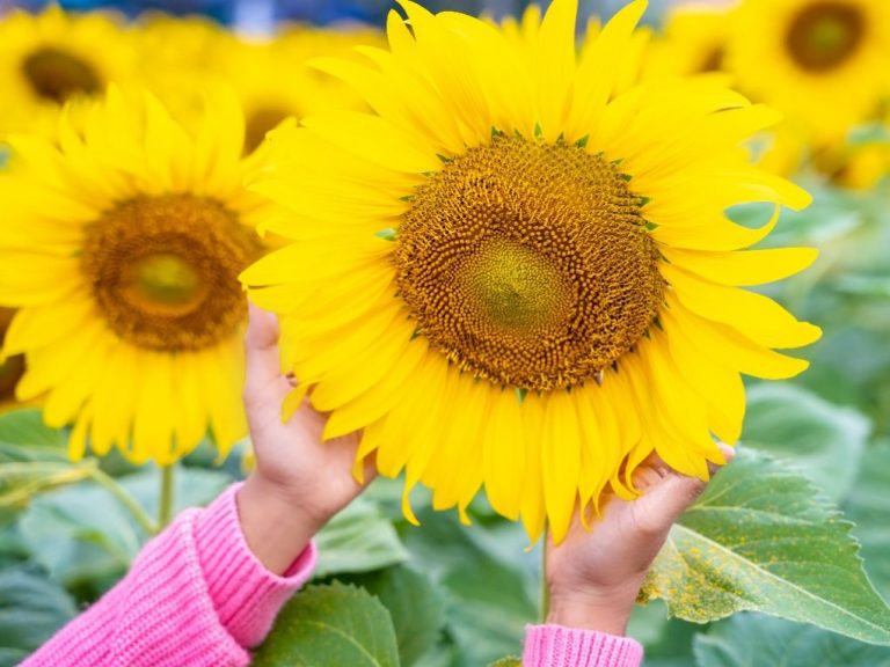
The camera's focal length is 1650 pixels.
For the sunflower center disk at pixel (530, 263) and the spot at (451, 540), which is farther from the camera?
The spot at (451, 540) is further away.
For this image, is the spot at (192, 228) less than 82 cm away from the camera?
nope
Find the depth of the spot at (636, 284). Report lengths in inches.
Its depth is about 35.5 in.
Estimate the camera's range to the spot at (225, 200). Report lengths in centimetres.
The spot at (225, 200) sits about 110.8 cm away.
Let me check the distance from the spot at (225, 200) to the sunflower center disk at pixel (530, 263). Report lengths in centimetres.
Just about 26.5 cm.
